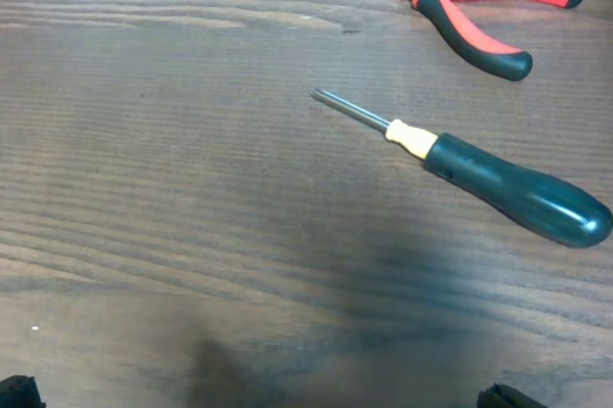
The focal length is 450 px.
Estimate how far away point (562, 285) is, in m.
0.18
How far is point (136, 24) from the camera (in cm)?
29.5
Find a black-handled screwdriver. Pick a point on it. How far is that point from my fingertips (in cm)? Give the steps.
Where the fingertips would meet: at (257, 406), depth ≈ 9.5 cm
Black-handled screwdriver: at (506, 195), depth ≈ 18.7 cm
Forward = object depth - fingertip depth = 18.7 - 9.5 = 9.2 cm
Right of the fingertips ≈ 10.4 cm
Down from the fingertips ≈ -5.6 cm
Total distance = sqrt(forward^2 + right^2 + down^2) = sqrt(9.2^2 + 10.4^2 + (-5.6)^2) = 15.0 cm
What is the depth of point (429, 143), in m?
0.20
